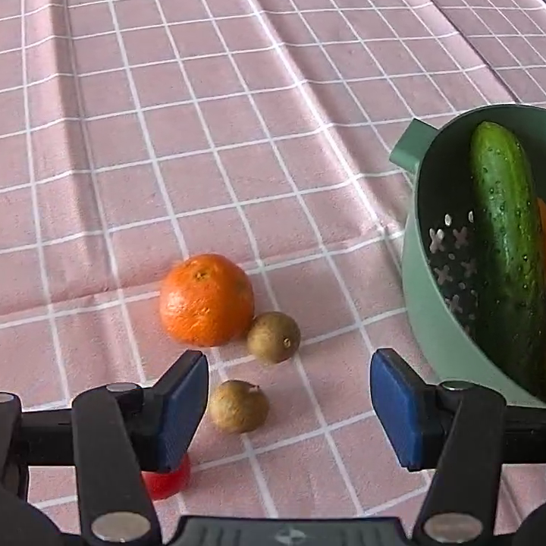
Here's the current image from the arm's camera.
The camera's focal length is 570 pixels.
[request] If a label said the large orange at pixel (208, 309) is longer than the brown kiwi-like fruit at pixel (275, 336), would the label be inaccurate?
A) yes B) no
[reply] B) no
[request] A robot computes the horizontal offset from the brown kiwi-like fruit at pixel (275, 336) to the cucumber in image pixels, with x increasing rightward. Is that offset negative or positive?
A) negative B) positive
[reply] B) positive
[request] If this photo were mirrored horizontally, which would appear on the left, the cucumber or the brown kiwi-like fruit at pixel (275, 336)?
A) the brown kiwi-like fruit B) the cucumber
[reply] B) the cucumber
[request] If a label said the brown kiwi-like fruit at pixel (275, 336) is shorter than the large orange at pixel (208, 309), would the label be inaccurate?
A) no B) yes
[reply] A) no
